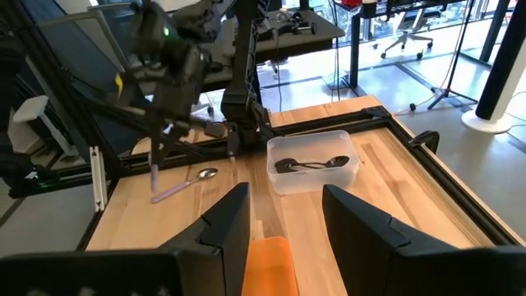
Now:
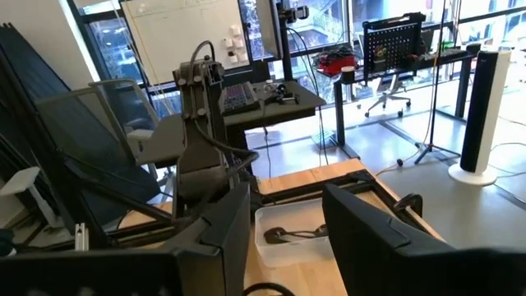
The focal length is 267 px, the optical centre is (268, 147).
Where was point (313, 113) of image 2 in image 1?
[330, 47]
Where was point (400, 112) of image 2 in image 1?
[420, 54]
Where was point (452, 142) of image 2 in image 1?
[471, 88]
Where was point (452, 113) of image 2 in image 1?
[477, 56]
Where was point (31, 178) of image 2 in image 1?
[41, 106]
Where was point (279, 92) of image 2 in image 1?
[293, 21]
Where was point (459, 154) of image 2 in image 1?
[477, 101]
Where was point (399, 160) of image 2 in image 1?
[411, 105]
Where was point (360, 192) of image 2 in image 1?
[373, 129]
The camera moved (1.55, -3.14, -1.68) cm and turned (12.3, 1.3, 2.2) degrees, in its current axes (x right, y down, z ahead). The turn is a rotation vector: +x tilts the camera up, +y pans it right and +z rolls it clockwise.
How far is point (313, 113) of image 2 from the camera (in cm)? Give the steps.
In image 1: (330, 47)
Lens distortion: small
With the camera's turn undone = (330, 47) rotated by (-12.3, -1.3, -2.2) degrees = (318, 107)
Parallax in y = 107 − 113 = -6 px, too small to triangulate
Depth by eye ≈ 107.5 cm
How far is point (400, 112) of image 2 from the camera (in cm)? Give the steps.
In image 1: (420, 54)
Lens distortion: small
With the camera's turn undone = (420, 54) rotated by (-12.3, -1.3, -2.2) degrees = (402, 110)
Parallax in x = 402 − 400 = 2 px, too small to triangulate
Depth by eye ≈ 326.4 cm
